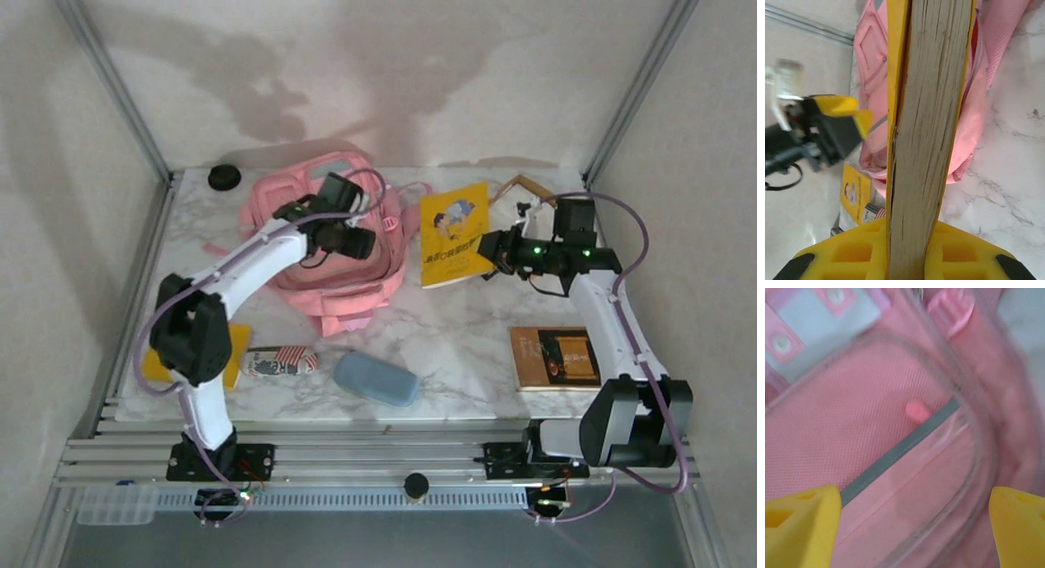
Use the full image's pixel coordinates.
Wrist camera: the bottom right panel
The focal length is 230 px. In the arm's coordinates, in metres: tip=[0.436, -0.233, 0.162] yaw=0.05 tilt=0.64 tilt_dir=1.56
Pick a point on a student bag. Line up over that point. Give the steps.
Student bag: pixel (844, 416)
Where the gripper would land: (911, 480)
Gap right in the picture ≈ -0.051 m
Gap up in the picture ≈ 0.046 m
Picture right, in the arm's axes = (cos(yaw), sin(yaw)) = (cos(0.05), sin(0.05)) = (0.999, 0.050)
Picture up, in the arm's axes = (-sin(yaw), cos(yaw)) = (-0.050, 0.999)
Move = gap right × picture right + gap up × picture up = -0.051 × (0.999, 0.050) + 0.046 × (-0.050, 0.999) = (-0.053, 0.043) m
Target = tip + move = (0.436, -0.233) + (-0.053, 0.043) = (0.383, -0.190) m
Distance to move = √((-0.053)² + 0.043²) = 0.068 m
Already lined up (within 0.02 m)? 0.068 ≥ 0.02, so no
